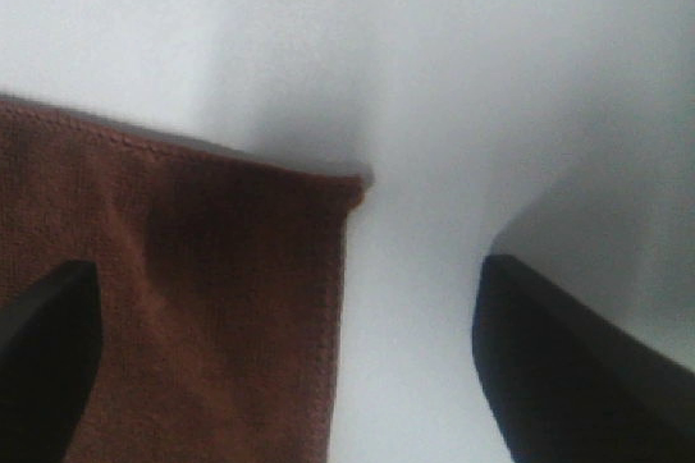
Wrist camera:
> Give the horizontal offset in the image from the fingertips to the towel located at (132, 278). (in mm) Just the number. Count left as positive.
+33
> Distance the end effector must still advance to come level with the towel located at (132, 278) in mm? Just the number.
20
